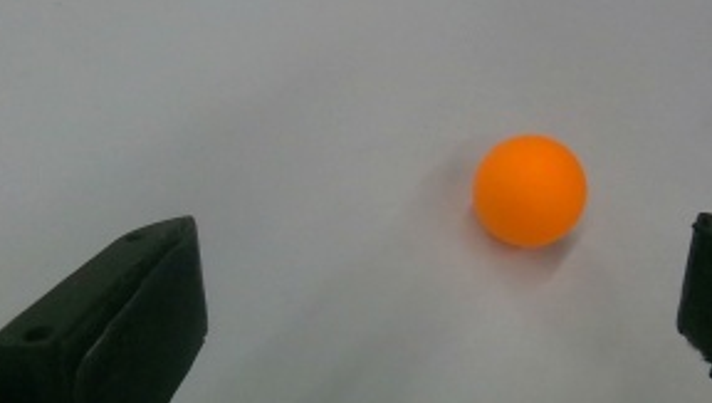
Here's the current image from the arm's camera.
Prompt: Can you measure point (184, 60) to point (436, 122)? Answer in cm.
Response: 11 cm

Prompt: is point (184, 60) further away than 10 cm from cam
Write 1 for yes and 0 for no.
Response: 1

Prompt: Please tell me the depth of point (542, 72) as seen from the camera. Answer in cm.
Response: 26 cm

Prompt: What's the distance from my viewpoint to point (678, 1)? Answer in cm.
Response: 31 cm

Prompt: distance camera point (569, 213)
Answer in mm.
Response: 176 mm

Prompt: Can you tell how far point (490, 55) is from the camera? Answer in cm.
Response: 26 cm

